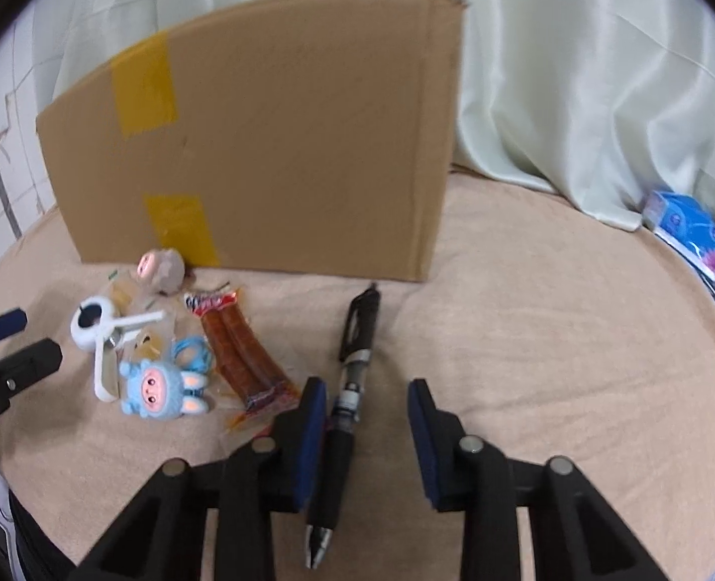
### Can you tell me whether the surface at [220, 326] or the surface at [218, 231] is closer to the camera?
the surface at [220, 326]

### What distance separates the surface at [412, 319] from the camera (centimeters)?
16.6 centimeters

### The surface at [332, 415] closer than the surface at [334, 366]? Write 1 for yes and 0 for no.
1

